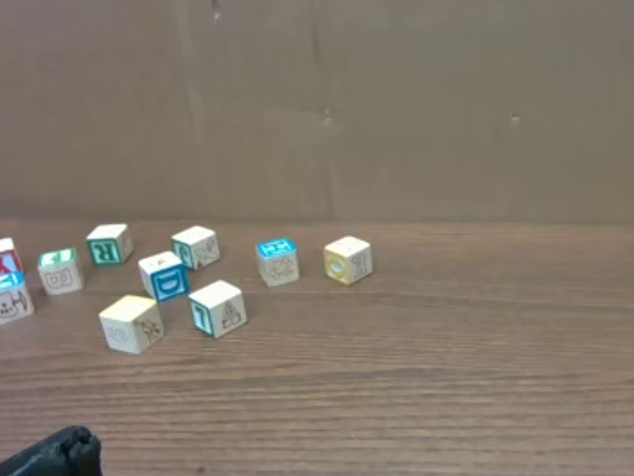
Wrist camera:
Is the wooden cube seen at (218,300) more than 2 centimetres wide from edge to edge?
=> Yes.
Centring the wooden cube seen at (218,300) horizontally in the frame: does it need to travel right or left?
=> Right.
Which lateral direction should the lettered cube seen at (130,320) be displaced in so that it is horizontally centred in the frame, the camera remaining stationary?
=> Right.
